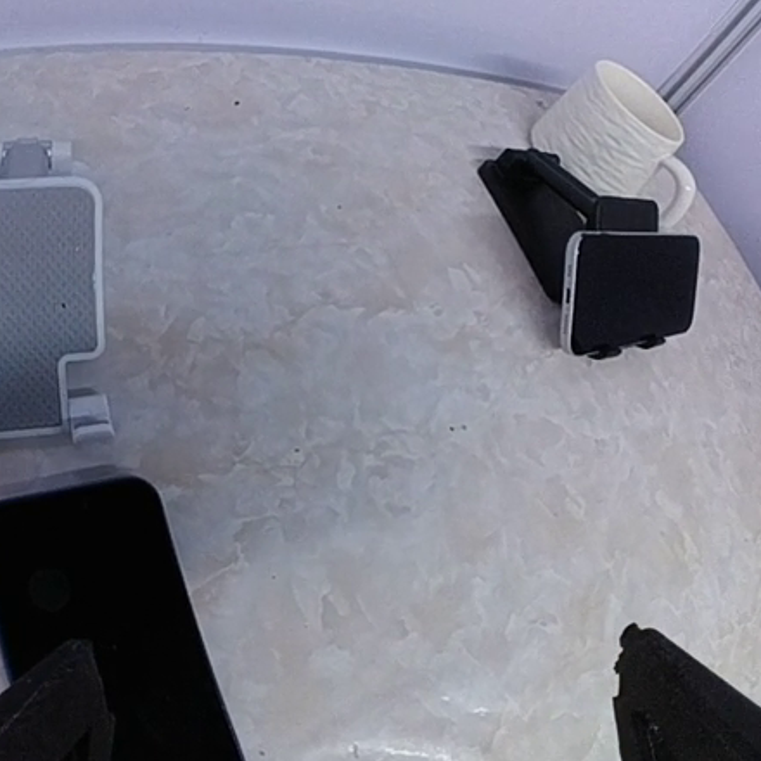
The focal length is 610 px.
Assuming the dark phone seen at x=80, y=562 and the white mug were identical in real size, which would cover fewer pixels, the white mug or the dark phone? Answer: the white mug
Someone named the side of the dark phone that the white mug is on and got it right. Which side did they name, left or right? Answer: right
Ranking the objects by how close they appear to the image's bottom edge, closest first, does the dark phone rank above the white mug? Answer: yes
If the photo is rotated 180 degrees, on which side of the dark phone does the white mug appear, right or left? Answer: left
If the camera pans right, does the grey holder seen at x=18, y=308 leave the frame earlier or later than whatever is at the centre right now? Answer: earlier
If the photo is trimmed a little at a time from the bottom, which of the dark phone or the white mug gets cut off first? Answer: the dark phone
